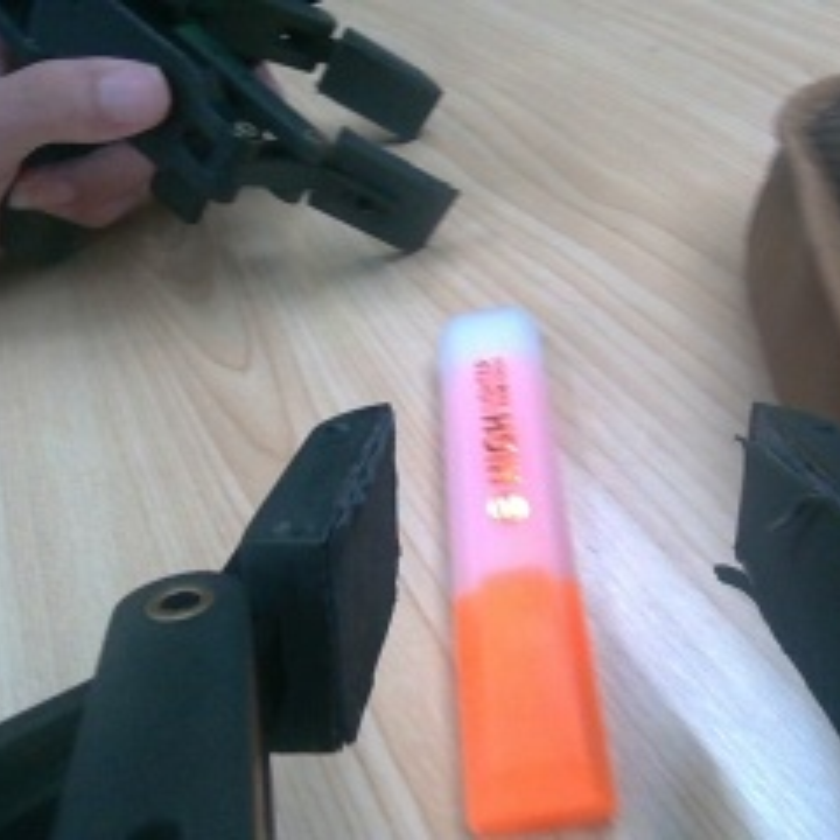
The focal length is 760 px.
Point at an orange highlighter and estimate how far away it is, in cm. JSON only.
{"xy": [537, 757], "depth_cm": 12.0}
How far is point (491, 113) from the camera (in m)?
0.298
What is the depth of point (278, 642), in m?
0.073
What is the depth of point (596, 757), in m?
0.121
